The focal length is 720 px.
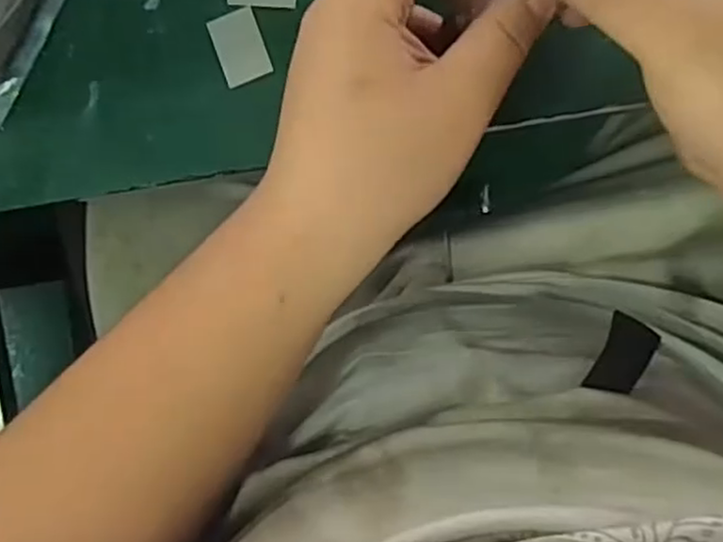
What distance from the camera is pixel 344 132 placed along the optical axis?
246 mm

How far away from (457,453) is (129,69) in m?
0.228

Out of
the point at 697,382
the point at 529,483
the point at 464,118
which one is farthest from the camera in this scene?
the point at 697,382

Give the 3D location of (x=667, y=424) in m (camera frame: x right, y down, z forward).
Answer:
(0.129, 0.065, 0.307)

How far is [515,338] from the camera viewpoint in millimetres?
357

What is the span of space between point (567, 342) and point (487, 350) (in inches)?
1.53

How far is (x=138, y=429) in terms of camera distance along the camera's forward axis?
252mm

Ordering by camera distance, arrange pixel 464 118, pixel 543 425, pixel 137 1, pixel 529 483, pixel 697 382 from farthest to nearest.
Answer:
pixel 697 382 > pixel 137 1 > pixel 543 425 > pixel 529 483 > pixel 464 118

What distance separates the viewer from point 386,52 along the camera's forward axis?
23.9 cm

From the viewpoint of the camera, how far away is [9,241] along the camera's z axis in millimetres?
529

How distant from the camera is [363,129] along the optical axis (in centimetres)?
24.2

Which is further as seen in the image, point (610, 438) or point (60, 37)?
point (60, 37)

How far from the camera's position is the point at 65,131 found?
0.339 metres

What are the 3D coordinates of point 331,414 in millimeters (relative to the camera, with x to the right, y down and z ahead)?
(-15, 70, 350)

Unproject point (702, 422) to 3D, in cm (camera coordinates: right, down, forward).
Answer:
(15.0, 6.7, 32.0)

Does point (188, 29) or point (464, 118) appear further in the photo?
point (188, 29)

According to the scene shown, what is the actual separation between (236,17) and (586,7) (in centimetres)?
16.3

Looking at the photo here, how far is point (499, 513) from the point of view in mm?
253

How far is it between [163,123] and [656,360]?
0.262 metres

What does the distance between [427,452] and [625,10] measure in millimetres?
181

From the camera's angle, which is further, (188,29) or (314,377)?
(314,377)

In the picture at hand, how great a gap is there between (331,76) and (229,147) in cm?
10.3

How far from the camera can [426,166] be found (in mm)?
246
